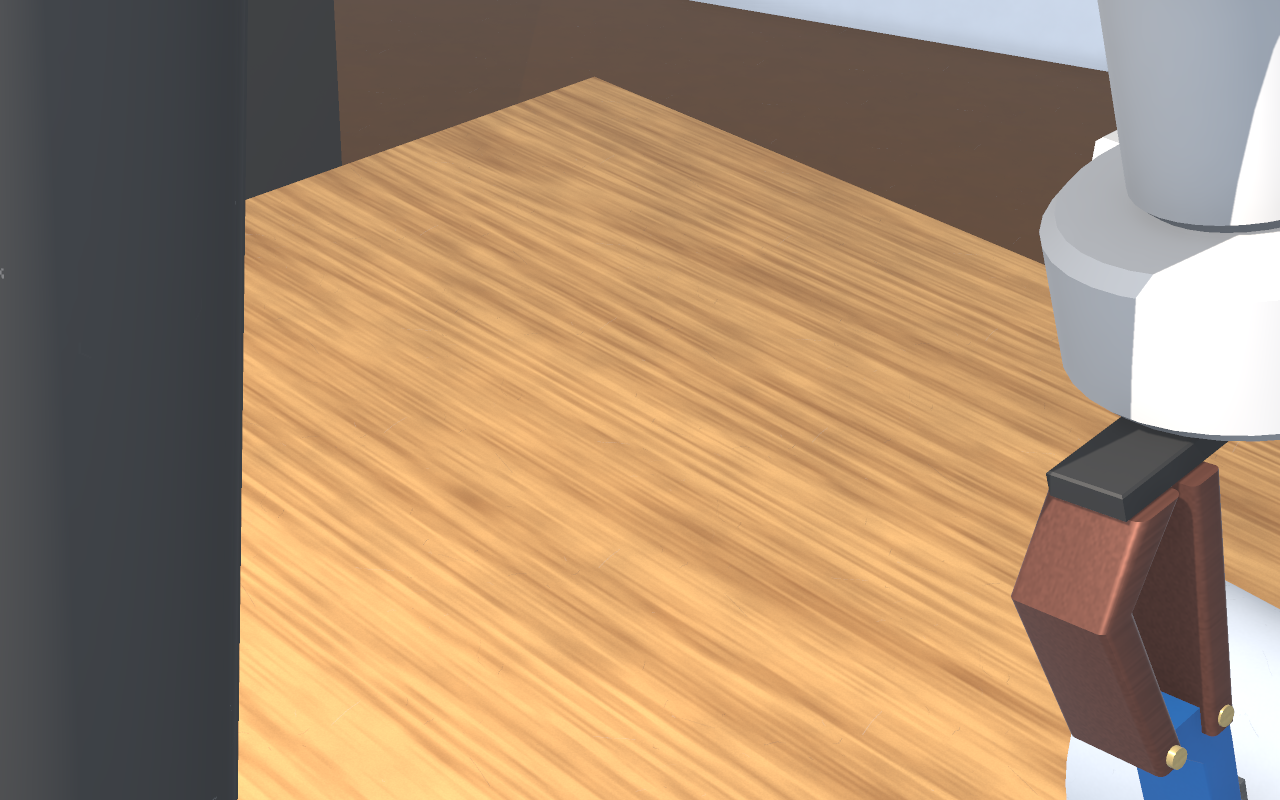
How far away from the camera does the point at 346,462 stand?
90.6cm

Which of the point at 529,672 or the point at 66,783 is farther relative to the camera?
the point at 529,672

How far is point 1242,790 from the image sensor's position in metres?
0.38

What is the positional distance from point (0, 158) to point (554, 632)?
23.14 inches

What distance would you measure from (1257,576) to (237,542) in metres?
0.66

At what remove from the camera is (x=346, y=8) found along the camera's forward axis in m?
3.75

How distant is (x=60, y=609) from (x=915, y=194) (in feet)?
9.62

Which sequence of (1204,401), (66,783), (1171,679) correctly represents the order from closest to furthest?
(66,783) < (1204,401) < (1171,679)

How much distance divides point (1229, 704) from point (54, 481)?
9.11 inches

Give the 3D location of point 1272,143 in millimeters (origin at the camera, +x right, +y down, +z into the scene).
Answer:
(111, -45, 325)

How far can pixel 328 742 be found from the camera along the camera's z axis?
739mm

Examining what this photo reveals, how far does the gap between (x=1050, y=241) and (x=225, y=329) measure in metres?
0.17

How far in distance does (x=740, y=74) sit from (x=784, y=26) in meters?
0.28

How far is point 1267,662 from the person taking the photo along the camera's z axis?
1.372 feet

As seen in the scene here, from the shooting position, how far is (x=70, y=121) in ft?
0.76

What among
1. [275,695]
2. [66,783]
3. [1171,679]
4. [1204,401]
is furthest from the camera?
[275,695]

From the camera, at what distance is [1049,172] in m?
3.22

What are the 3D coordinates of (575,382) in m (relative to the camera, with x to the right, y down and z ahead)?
(-0.034, -0.009, 0.977)

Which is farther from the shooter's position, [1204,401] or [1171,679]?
[1171,679]

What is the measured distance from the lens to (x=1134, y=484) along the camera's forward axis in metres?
0.34

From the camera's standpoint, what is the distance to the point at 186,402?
26.6 centimetres

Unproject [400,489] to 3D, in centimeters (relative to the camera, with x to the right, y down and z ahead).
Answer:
(-11.5, 4.3, 88.8)
